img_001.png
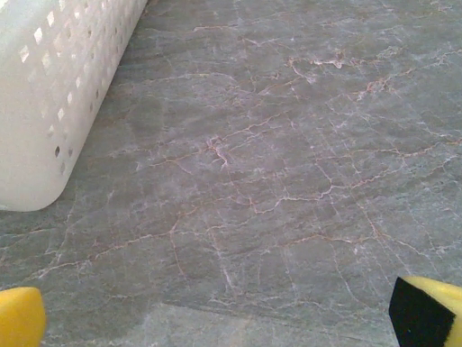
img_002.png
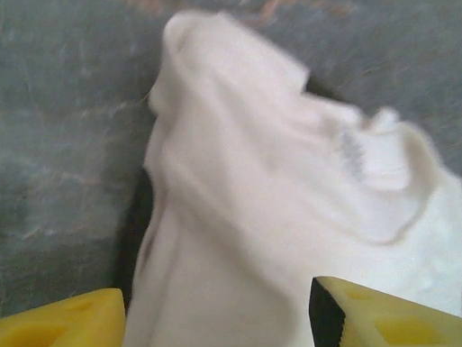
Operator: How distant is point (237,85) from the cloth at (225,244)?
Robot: 2.1in
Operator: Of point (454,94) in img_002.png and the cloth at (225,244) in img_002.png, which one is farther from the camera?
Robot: point (454,94) in img_002.png
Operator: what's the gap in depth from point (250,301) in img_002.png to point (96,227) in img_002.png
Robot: 1.2in
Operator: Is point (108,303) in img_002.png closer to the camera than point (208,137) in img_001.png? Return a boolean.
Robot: true
